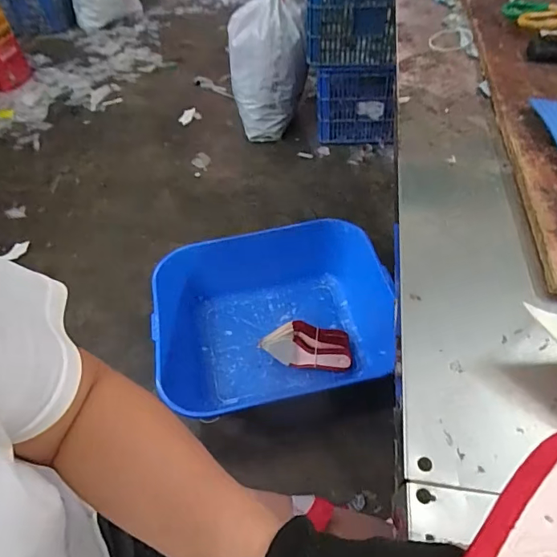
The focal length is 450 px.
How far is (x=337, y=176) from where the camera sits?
1.781m

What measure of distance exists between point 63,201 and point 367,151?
1219 millimetres

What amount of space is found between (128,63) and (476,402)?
2.618 metres

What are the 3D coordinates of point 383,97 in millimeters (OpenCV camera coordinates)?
(386, -663, 1656)

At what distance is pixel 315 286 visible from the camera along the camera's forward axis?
1.318 metres

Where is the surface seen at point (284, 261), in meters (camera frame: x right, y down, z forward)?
(0.018, -0.049, 1.303)

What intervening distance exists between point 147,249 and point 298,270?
0.501 meters

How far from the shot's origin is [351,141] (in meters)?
1.821

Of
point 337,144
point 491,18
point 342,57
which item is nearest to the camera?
point 491,18

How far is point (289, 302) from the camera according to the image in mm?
1325

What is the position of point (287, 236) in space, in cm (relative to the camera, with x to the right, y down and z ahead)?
(2.7, -11.8, 126.8)

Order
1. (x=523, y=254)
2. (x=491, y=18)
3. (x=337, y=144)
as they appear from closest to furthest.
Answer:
(x=523, y=254)
(x=491, y=18)
(x=337, y=144)

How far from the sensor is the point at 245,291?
1331mm

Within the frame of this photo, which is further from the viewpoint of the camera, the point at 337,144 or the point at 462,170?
the point at 337,144

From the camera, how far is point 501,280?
0.445 m

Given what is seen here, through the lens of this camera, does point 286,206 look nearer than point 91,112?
Yes

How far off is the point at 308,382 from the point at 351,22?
1.166 metres

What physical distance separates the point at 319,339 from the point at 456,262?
0.712m

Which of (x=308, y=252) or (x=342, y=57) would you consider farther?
(x=342, y=57)

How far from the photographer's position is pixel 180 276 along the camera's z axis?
4.281ft

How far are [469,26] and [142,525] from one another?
87.4cm

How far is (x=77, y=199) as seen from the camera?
5.747ft

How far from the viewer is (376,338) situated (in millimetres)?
1166
